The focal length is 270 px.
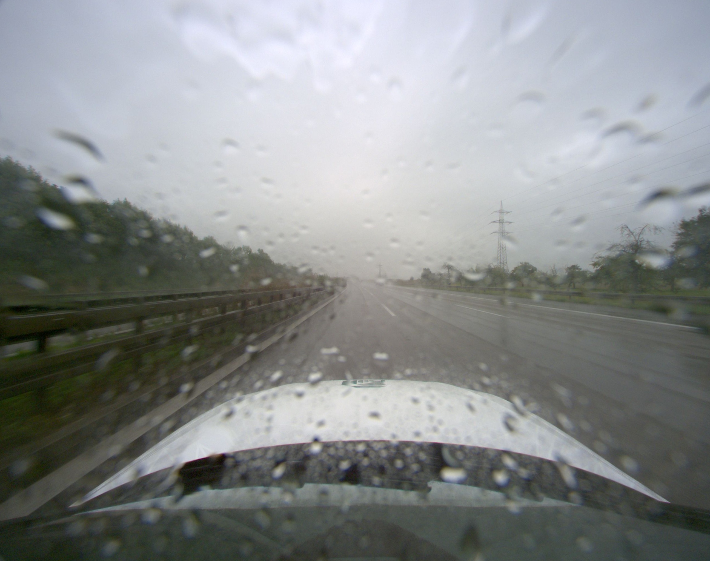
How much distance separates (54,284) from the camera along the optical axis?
23676 millimetres

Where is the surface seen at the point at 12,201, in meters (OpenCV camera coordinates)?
(-29.48, -6.48, 22.53)

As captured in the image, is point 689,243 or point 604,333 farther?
point 689,243

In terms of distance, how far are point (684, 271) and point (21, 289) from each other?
5517cm

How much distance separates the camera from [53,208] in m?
25.7

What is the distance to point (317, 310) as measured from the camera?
14.4 metres

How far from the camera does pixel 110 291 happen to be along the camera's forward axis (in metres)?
27.8

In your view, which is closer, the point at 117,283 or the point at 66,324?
the point at 66,324

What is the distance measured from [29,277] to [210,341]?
98.0ft

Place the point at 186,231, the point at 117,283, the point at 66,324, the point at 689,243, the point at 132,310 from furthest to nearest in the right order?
the point at 186,231 > the point at 117,283 > the point at 689,243 > the point at 132,310 > the point at 66,324

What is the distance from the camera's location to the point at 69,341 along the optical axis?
18.6 ft

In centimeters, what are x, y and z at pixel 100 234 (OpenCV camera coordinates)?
(-3059, -513, 3139)

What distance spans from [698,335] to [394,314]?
29.4 feet

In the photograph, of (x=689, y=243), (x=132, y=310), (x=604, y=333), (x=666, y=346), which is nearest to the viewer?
(x=132, y=310)

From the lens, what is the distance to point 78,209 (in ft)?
95.8

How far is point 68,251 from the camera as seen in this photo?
29.4 m

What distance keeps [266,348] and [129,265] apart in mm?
40423

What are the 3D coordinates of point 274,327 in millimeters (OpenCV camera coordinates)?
(-2720, 1528, 8406)

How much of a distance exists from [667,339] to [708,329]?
273 centimetres

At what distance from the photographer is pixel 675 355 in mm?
5007

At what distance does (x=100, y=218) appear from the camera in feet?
100

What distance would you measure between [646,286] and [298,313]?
3707 cm

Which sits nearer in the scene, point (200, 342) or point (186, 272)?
point (200, 342)
